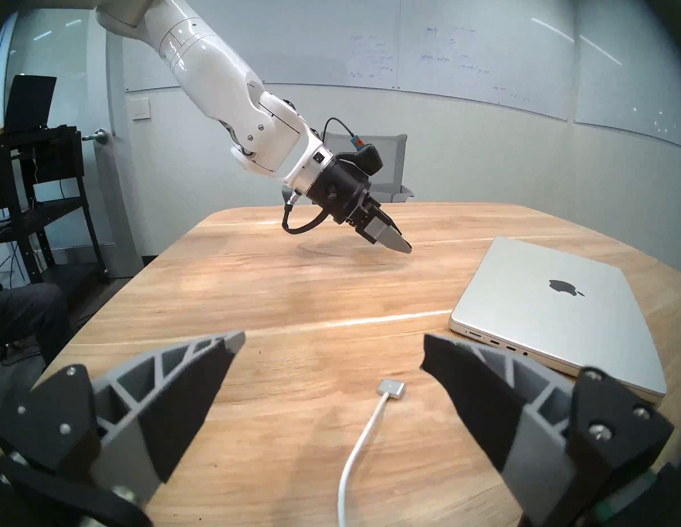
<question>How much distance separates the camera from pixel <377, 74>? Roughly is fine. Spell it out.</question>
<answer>One hundred seventy-three centimetres.</answer>
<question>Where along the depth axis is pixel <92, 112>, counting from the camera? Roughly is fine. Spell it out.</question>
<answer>One hundred thirty-one centimetres.</answer>
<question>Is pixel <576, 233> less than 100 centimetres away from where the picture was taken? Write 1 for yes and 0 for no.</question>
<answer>1</answer>
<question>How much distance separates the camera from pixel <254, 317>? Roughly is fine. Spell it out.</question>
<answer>Twenty-eight centimetres.</answer>
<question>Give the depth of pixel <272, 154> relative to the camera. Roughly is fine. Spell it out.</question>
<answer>Thirty-six centimetres.</answer>
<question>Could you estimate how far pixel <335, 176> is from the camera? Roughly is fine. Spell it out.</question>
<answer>Thirty-seven centimetres.</answer>
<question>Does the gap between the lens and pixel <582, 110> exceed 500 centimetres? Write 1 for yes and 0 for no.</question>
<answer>0</answer>
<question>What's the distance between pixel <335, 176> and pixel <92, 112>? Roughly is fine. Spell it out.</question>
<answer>One hundred ninety-two centimetres.</answer>
